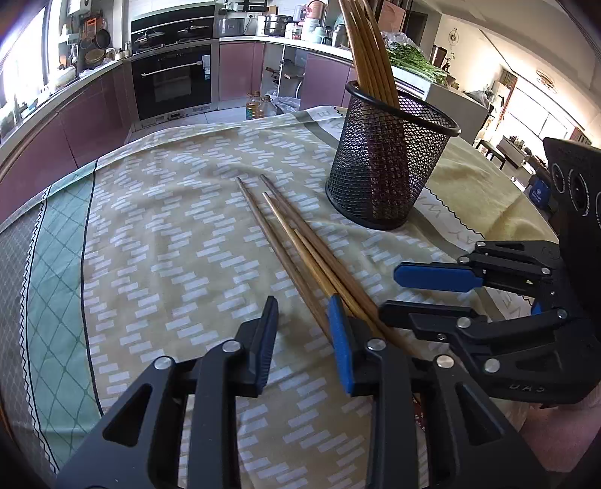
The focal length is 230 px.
### what depth is the surface at (169, 295) at
122 millimeters.

### Distance of the patterned tablecloth at (169, 233) from the lens? Answer "not visible" if you can't see it.
148 millimeters.

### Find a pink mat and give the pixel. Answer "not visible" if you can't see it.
not visible

